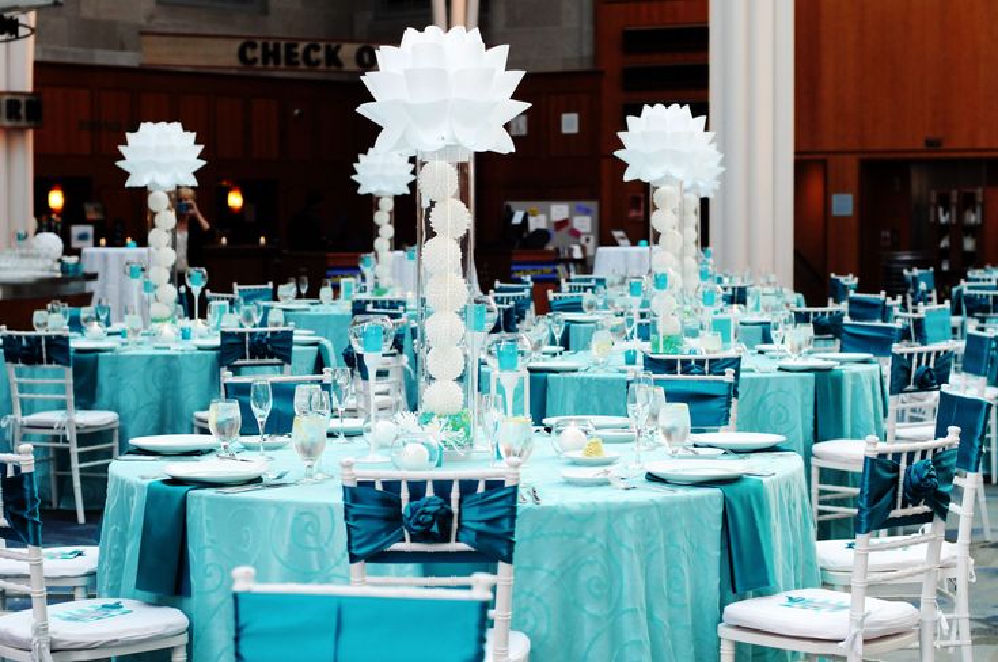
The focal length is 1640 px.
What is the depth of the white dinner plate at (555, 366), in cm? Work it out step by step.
Edge pixels: (527, 366), (584, 366)
Real size ~ 26.2 cm
Apparent size = 584 - 527 = 57 px
Distance from the camera = focal length * real size / apparent size = 1640 * 26.2 / 57 = 753.8 cm
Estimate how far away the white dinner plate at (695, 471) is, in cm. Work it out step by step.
Edge pixels: (645, 472), (747, 472)
Real size ~ 26.6 cm
Apparent size = 747 - 645 = 102 px
Distance from the camera = focal length * real size / apparent size = 1640 * 26.6 / 102 = 427.7 cm
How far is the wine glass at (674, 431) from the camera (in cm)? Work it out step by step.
Edge pixels: (673, 402), (676, 453)
Real size ~ 14.2 cm
Apparent size = sqrt((676 - 673)**2 + (453 - 402)**2) = 51 px
Distance from the camera = focal length * real size / apparent size = 1640 * 14.2 / 51 = 456.6 cm
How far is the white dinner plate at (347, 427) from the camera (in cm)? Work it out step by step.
Edge pixels: (327, 427), (364, 427)
Real size ~ 11.8 cm
Apparent size = 364 - 327 = 37 px
Distance from the camera = focal length * real size / apparent size = 1640 * 11.8 / 37 = 523.0 cm
